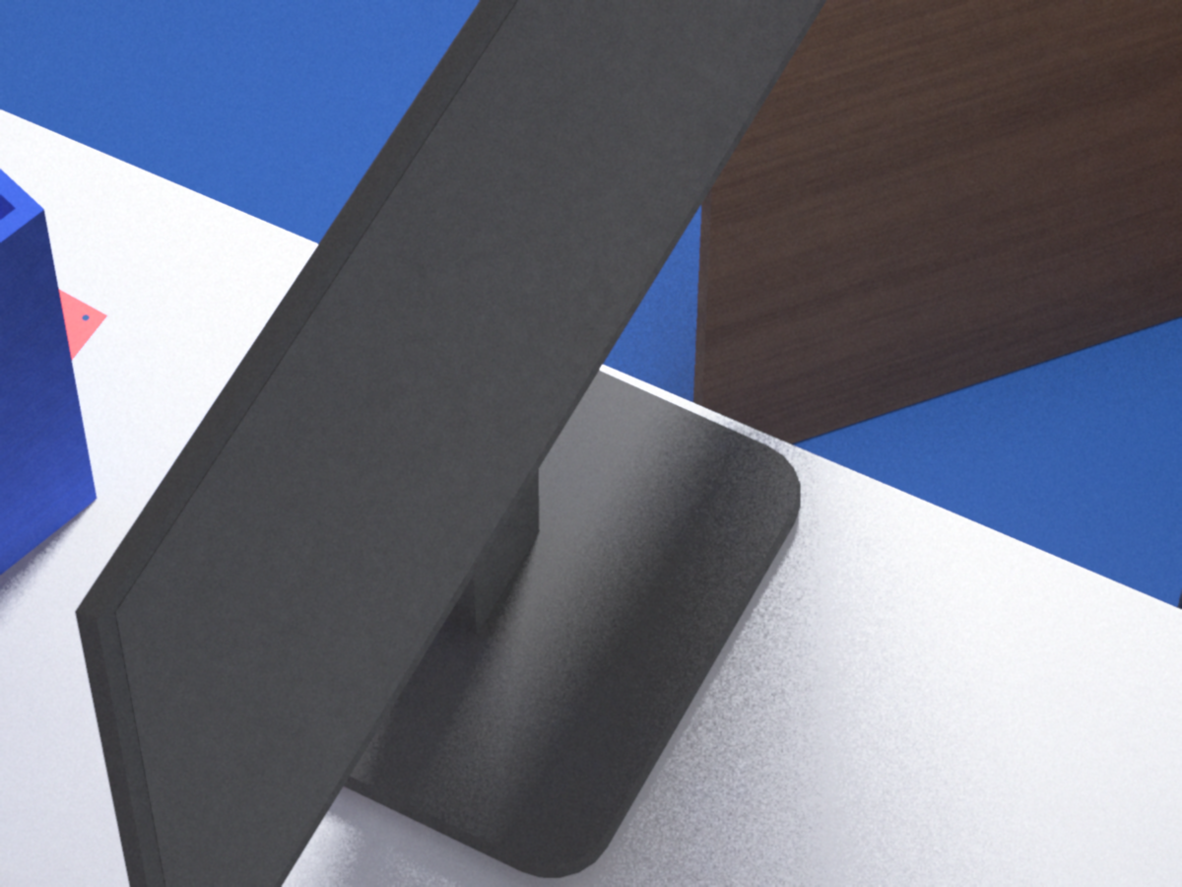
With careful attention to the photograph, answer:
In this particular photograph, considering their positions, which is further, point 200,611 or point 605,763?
point 605,763

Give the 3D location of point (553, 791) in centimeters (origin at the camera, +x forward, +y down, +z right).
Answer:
(183.9, 14.0, -1.5)

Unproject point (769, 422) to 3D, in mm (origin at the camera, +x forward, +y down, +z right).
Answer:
(2806, -13, 110)

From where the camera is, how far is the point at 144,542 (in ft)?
4.638

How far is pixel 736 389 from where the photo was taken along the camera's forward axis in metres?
2.756

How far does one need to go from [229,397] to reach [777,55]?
51.2 centimetres

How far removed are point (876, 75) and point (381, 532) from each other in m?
0.933

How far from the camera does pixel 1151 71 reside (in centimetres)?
262.4

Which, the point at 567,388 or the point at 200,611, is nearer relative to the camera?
the point at 200,611

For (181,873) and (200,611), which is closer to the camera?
(200,611)

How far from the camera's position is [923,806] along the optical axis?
1.847m

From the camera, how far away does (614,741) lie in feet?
6.072

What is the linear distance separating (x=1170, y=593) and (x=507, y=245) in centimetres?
122.1

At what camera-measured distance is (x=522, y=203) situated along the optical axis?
1636mm

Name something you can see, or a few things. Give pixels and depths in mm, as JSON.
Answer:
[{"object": "monitor", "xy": [440, 485], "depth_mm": 1692}]

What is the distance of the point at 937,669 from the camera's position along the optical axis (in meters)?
1.879

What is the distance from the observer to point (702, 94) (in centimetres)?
180.6

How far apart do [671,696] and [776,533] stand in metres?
0.088
